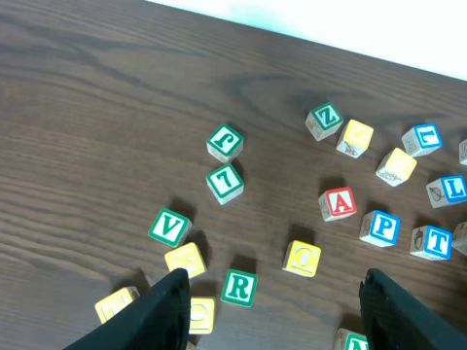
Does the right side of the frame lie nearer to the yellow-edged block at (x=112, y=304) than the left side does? No.
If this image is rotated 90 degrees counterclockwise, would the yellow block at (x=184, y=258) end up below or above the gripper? Below.
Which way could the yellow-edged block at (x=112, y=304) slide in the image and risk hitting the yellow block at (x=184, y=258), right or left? Right.
